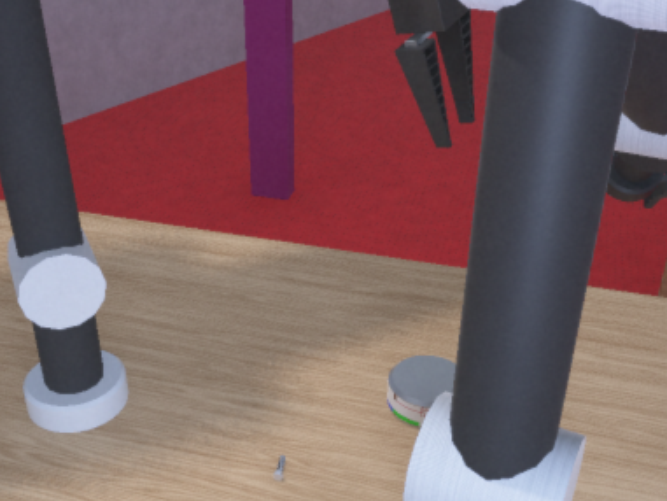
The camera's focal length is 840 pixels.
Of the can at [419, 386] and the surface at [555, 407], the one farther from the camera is the can at [419, 386].
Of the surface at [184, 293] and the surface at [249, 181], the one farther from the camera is the surface at [249, 181].
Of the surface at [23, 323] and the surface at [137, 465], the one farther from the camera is the surface at [23, 323].
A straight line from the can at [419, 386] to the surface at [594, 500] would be 7.7in long.
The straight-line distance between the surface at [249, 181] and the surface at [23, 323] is 72.6in.
